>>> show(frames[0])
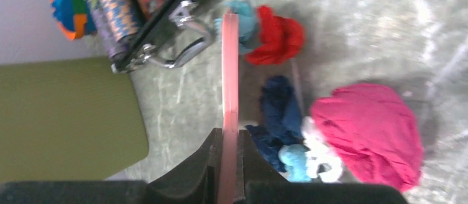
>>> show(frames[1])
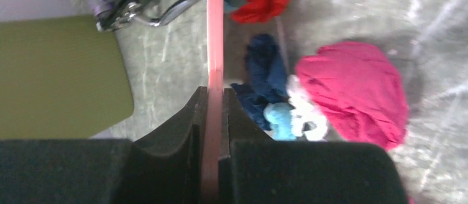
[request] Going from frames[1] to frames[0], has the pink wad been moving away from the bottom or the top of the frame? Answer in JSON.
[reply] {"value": "the top"}
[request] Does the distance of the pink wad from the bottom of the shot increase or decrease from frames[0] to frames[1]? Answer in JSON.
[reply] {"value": "increase"}
